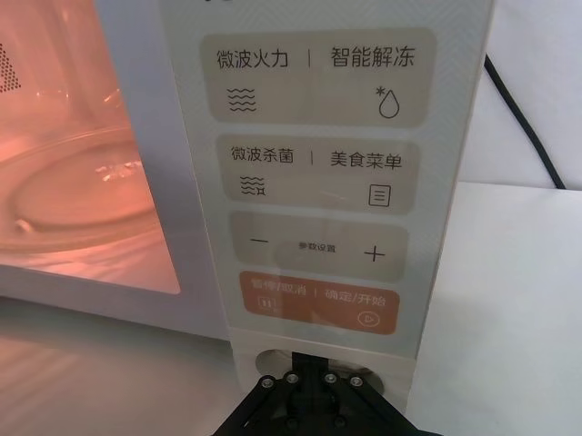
From where this photo was taken, how far away is the wide cream pill-shaped button at (x=273, y=363)? Answer: Somewhere near 6.6 inches.
The orange-pink rectangular key at (x=317, y=304) — depth? Answer: Roughly 5.2 inches from the viewpoint.
The surface at (x=135, y=94) vs the surface at (x=499, y=364): is the first one farther from the camera? Answer: No
